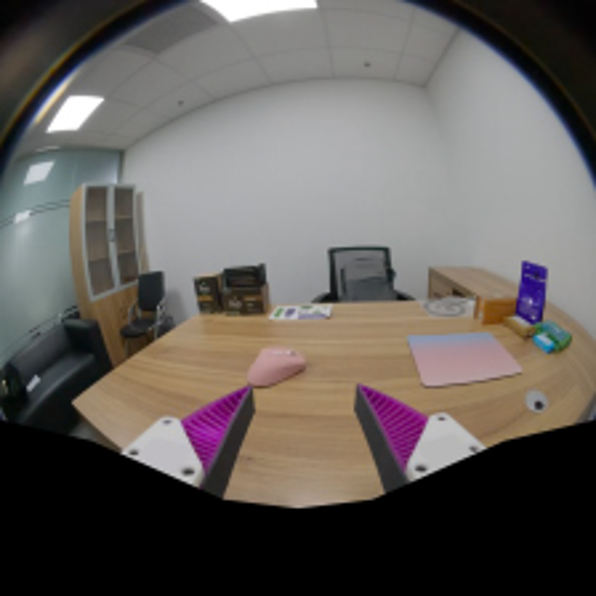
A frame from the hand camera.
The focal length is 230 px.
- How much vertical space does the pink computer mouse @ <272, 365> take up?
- 3.9 cm.
